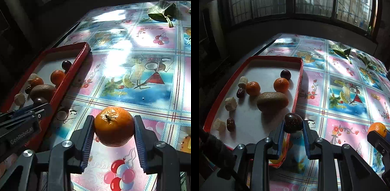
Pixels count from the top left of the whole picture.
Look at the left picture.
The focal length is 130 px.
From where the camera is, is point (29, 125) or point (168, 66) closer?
point (29, 125)

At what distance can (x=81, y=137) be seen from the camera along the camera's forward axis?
9.1 centimetres

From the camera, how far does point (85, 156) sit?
0.080 metres

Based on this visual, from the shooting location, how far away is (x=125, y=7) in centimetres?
46.5

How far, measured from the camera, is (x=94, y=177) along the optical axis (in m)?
0.153

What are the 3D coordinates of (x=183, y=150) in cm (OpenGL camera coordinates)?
(10.6, -7.1, -12.7)

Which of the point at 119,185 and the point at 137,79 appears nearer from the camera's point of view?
the point at 119,185

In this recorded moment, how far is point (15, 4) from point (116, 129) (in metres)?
2.098

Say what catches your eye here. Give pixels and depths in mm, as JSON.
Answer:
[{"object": "mandarin", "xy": [113, 126], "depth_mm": 103}, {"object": "tray", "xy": [71, 71], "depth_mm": 279}]

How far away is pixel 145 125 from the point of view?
0.172 m

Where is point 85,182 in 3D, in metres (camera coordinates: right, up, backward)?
(-0.017, -0.119, -0.153)

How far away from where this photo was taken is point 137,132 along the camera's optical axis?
97 millimetres

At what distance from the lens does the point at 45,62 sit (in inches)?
16.69

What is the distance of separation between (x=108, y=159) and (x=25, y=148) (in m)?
0.142

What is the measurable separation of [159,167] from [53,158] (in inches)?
2.40

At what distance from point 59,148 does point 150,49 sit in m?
0.268

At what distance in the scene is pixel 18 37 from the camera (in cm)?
146.6

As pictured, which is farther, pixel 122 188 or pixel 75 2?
pixel 75 2
